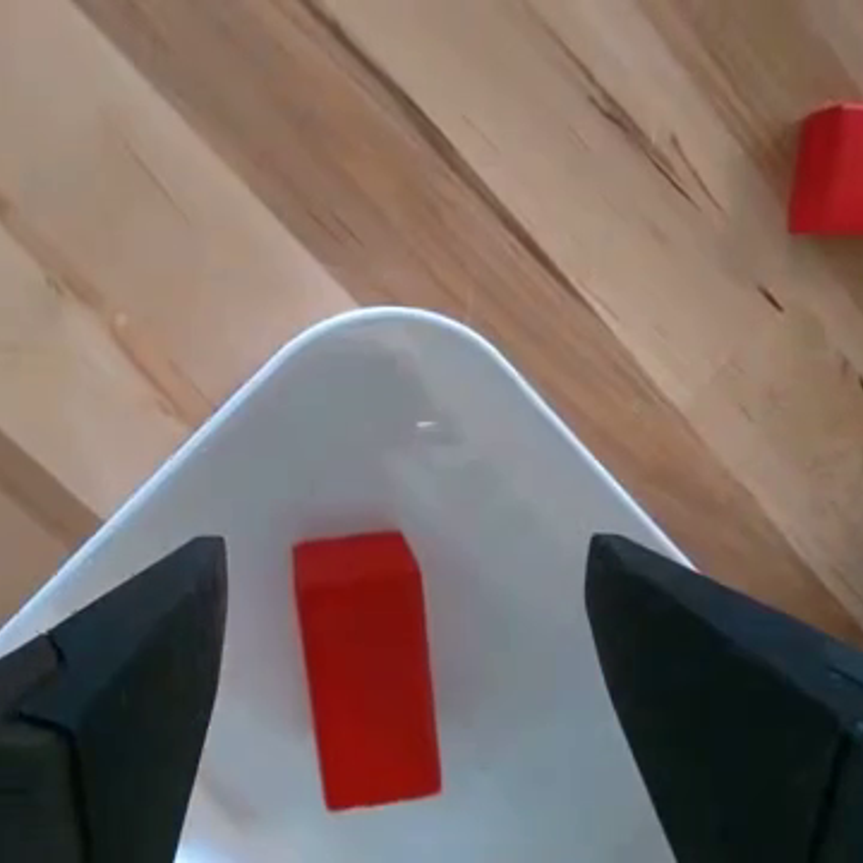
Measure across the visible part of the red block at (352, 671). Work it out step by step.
True size ≈ 2.8 cm
Endpoints: (308, 676), (429, 663)
Apparent size = √((429 - 308)² + (676 - 663)²) = 122 px
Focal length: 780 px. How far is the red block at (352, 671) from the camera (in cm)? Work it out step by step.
Depth = focal length × true size / apparent size = 780 × 2.8 / 122 = 17.9 cm
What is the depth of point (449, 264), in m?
0.202
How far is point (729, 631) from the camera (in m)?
0.075
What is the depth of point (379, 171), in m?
0.196
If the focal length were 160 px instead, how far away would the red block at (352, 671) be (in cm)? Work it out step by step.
Depth = focal length × true size / apparent size = 160 × 2.8 / 122 = 3.7 cm
